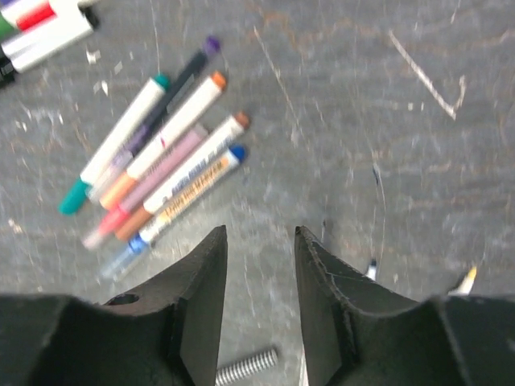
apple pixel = not in this picture
